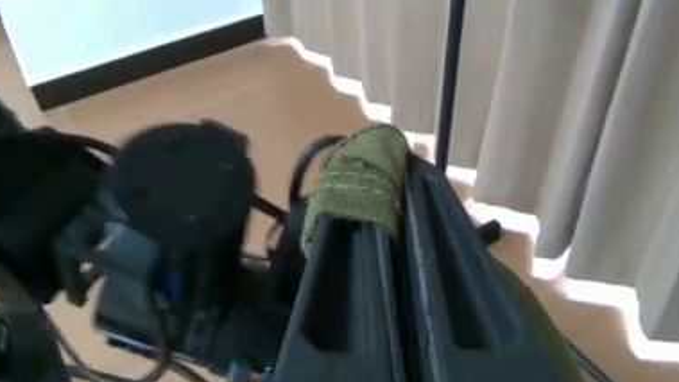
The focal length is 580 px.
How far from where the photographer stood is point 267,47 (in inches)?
76.67

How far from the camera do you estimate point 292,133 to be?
1.602 metres

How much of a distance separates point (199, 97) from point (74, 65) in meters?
0.410

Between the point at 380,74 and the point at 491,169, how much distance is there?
0.400 m

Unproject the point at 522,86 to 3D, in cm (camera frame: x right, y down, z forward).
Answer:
(32.2, -18.3, 102.3)

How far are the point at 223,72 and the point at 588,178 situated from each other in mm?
1229

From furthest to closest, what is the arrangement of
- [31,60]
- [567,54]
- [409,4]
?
[31,60]
[409,4]
[567,54]

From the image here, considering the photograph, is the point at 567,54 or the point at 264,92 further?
the point at 264,92

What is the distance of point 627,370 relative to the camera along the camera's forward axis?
39.47 inches

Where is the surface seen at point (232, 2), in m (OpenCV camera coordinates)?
(-0.356, -0.626, 1.945)

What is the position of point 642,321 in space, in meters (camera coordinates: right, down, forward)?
(0.558, 0.241, 1.062)

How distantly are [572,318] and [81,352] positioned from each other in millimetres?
958

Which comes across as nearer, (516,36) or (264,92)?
(516,36)

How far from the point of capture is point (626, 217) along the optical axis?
987mm

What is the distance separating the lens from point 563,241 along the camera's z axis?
1164mm

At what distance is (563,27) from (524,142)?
24.9 cm

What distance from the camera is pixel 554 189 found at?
1.098 meters

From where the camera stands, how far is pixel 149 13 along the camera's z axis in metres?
1.834

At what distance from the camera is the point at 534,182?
1.124 meters

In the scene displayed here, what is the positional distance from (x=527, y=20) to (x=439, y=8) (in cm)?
24.2

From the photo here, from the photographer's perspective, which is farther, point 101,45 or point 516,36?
point 101,45

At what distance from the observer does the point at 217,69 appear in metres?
1.894

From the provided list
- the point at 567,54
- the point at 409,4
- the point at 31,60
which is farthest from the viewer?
the point at 31,60
